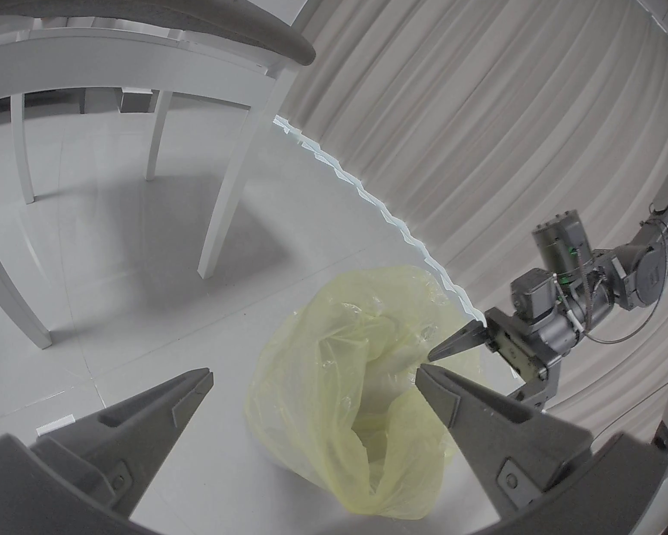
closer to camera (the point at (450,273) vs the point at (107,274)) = point at (107,274)
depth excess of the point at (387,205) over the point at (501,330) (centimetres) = 122.7
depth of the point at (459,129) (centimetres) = 104.8
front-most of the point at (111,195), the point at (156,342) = point at (156,342)
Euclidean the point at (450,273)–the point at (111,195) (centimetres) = 157.5
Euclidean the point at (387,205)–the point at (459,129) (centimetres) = 63.6
